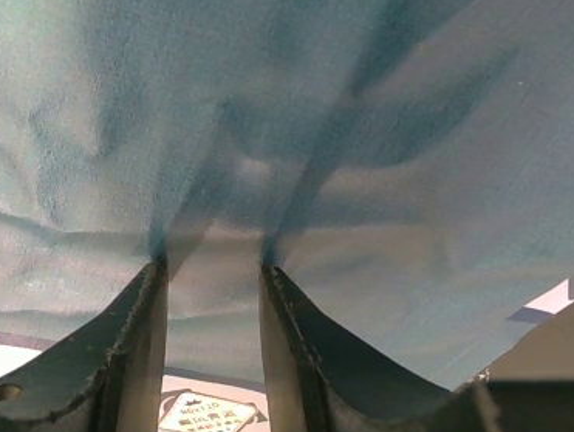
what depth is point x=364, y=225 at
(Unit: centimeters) ~14.5 cm
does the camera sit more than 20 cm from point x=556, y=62 No
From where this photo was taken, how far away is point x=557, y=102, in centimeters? ~12.3 cm
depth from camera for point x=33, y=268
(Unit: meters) ~0.146 m
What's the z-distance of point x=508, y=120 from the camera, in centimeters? ~12.6 cm
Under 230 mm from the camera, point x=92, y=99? Yes
